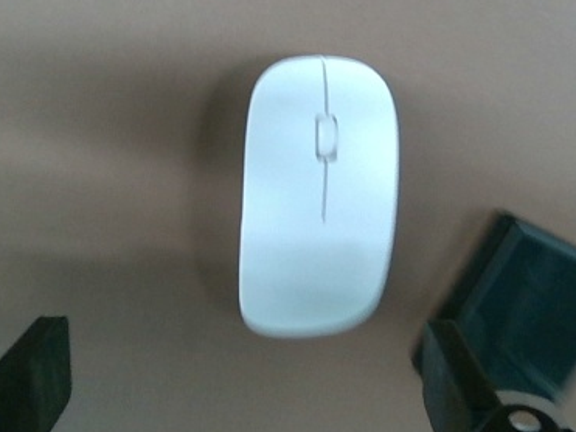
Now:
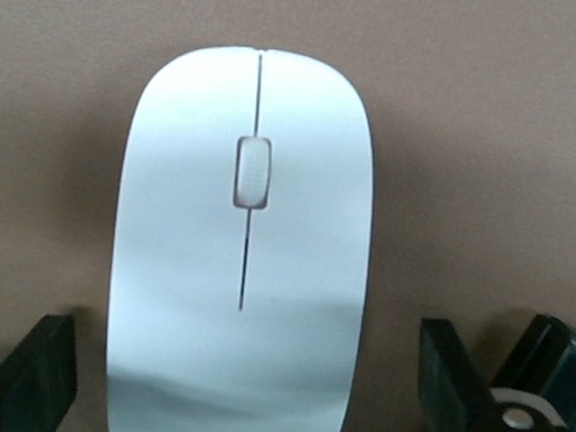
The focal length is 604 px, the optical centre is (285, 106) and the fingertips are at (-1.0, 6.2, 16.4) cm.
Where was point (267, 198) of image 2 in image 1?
[337, 153]
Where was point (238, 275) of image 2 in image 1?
[320, 202]
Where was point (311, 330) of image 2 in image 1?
[364, 234]
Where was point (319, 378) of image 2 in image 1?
[368, 263]
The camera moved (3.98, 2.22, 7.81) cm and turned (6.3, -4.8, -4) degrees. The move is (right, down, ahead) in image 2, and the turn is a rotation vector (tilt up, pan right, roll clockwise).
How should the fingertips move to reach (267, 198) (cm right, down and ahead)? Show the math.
In image 1: (337, 153)
Lens distortion: small
Without the rotation = (337, 153) rotated by (-6.3, 4.8, 4) degrees = (384, 227)
Parallax in x = 384 - 267 = 117 px
Pixels from centre = 384 - 285 = 99 px
Depth = (focal length * move right - pixels from centre * move ahead) / parallax = (604 * 3.98 - 99 * 7.81) / 117 = (2403.92 - 773.19) / 117 = 1630.73 / 117 = 13.9 cm
Right of the camera = (x - centre x) * depth / focal length = (267 - 285) * 13.9 / 604 = -0.4 cm
Down from the camera = (y - centre y) * depth / focal length = (198 - 106) * 13.9 / 604 = 2.1 cm
Offset = (right, down, depth) - fingertips = (-0.4, 2.1, 13.9) - (-1.0, 6.2, 16.4) = (0.6, -4.1, -2.5) cm
Is that point where the fingertips would close? no
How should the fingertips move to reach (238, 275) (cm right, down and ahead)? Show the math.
In image 1: (320, 202)
Lens distortion: small
Without the rotation = (320, 202) rotated by (-6.3, 4.8, 4) degrees = (363, 277)
Parallax in x = 363 - 238 = 125 px
Pixels from centre = 363 - 285 = 78 px
Depth = (focal length * move right - pixels from centre * move ahead) / parallax = (604 * 3.98 - 78 * 7.81) / 125 = (2403.92 - 609.18) / 125 = 1794.74 / 125 = 14.4 cm
Right of the camera = (x - centre x) * depth / focal length = (238 - 285) * 14.4 / 604 = -1.1 cm
Down from the camera = (y - centre y) * depth / focal length = (275 - 106) * 14.4 / 604 = 4.0 cm
Offset = (right, down, depth) - fingertips = (-1.1, 4.0, 14.4) - (-1.0, 6.2, 16.4) = (-0.1, -2.2, -2.0) cm
Is that point where the fingertips would close? no
